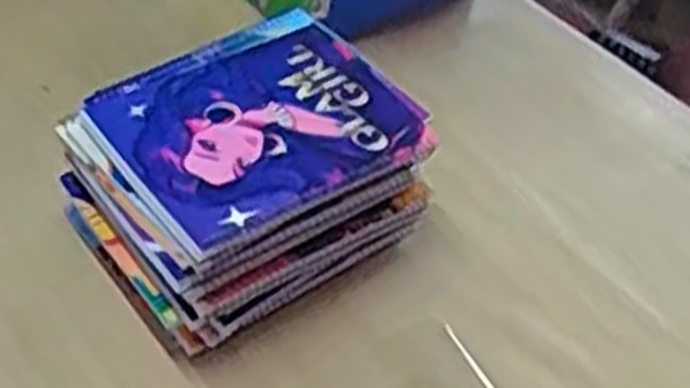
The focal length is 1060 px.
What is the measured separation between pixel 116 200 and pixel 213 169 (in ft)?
0.23

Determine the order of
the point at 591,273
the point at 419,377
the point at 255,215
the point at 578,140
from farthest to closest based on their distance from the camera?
1. the point at 578,140
2. the point at 591,273
3. the point at 419,377
4. the point at 255,215

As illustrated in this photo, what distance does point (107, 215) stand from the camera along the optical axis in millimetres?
718

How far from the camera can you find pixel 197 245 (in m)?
0.65

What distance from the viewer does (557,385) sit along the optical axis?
75.6 cm

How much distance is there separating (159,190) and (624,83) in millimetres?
535

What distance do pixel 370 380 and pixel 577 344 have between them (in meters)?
0.15

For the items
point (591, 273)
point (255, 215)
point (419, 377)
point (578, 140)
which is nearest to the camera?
point (255, 215)

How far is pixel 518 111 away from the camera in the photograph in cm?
98.7

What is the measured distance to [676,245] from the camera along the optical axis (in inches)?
34.10

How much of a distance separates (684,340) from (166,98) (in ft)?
1.36

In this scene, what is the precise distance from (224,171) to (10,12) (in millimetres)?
432

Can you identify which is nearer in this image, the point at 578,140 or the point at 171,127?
the point at 171,127

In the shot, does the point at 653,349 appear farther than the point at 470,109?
No

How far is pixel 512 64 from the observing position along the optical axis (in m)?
1.06

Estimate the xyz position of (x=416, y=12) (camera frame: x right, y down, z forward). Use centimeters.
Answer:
(7.1, -18.2, 105.9)

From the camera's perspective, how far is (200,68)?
2.512ft

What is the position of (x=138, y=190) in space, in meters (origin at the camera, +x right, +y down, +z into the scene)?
(-0.137, -0.002, 0.694)

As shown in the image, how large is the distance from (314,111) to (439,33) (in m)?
0.35

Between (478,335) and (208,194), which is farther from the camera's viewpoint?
(478,335)

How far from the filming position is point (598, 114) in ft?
3.29

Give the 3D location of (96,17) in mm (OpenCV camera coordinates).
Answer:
(-243, -173, 1012)

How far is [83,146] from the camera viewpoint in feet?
2.36
